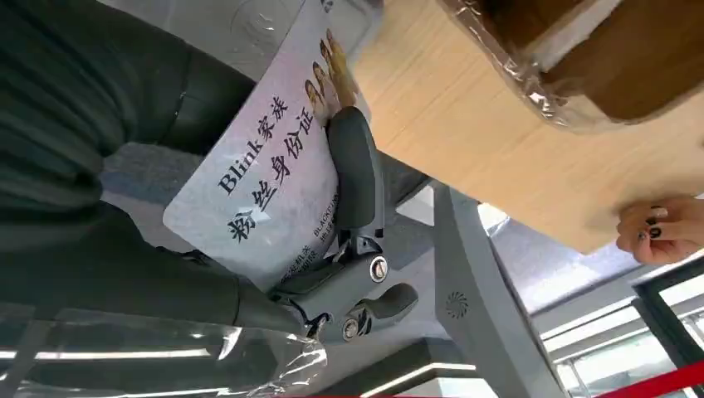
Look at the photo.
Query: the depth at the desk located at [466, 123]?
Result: 287 mm
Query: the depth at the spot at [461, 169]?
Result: 329 mm
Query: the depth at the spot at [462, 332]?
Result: 1195 mm
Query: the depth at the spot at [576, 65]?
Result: 127 mm
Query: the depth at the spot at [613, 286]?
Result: 2963 mm
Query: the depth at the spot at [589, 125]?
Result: 120 mm
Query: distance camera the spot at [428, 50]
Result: 233 mm
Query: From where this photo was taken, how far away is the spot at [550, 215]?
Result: 418 mm
